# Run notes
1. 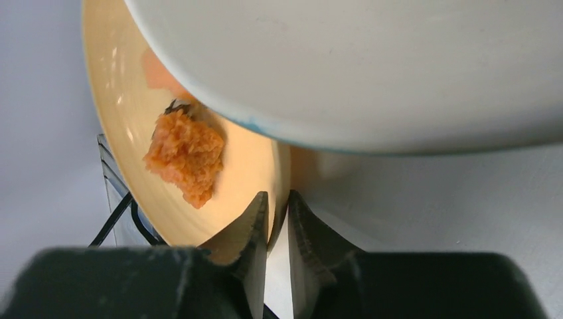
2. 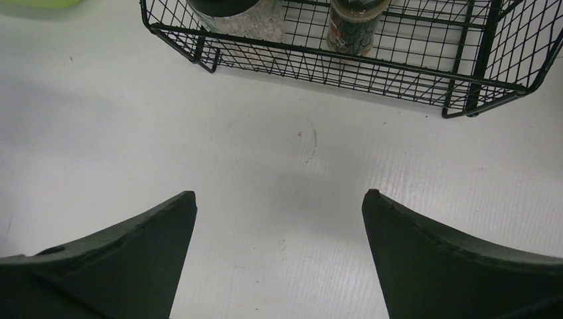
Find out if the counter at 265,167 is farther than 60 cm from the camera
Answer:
No.
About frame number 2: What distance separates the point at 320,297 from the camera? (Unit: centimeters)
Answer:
Approx. 29.2 cm.
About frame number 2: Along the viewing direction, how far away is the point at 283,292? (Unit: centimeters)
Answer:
Approx. 29.9 cm.
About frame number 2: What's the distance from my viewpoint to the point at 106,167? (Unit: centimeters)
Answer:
Approx. 34.6 cm.
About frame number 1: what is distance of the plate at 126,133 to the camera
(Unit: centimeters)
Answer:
Approx. 20.7 cm.
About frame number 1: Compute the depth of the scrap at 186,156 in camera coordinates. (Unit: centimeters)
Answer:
Approx. 16.2 cm.
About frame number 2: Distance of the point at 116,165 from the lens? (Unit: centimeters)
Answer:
Approx. 34.3 cm.
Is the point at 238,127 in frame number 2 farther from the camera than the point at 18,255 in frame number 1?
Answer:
No.
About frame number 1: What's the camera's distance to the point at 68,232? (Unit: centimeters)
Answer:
Approx. 48.4 cm.
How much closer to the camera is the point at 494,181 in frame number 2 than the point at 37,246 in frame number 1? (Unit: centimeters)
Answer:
19.3 cm.
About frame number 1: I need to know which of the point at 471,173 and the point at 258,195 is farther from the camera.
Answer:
The point at 258,195.
